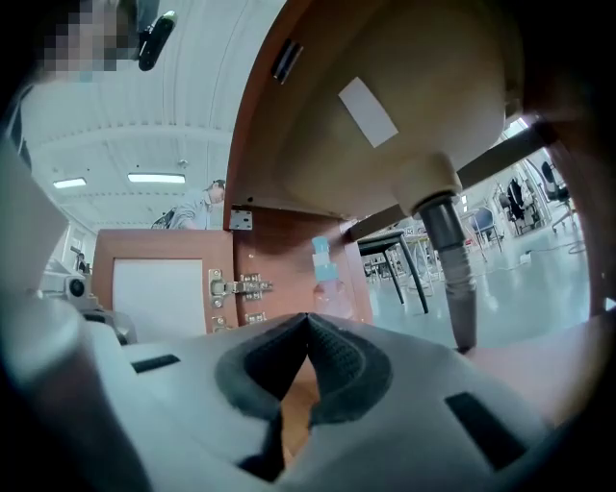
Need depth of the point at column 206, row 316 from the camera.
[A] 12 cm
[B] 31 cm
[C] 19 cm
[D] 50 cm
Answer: [C]
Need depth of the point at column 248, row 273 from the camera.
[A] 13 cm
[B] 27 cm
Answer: [B]
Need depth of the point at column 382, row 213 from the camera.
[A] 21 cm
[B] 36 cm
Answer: [B]
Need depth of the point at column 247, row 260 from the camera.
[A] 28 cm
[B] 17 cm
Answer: [A]
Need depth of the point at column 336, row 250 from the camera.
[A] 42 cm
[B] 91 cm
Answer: [A]
